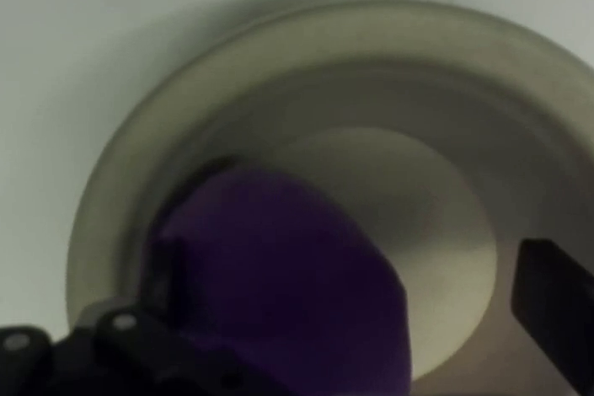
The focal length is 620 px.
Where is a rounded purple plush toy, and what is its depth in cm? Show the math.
Pixel: (291, 286)
Endpoints: (165, 220), (409, 342)
Span in pixels = √((409 - 165)² + (342 - 220)²) = 273 px
True span ≈ 6.8 cm
Depth = focal length · true span / span in pixels = 620 · 6.8 / 273 = 15.4 cm
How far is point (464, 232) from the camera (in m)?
0.19
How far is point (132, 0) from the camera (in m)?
0.18
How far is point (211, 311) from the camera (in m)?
0.14
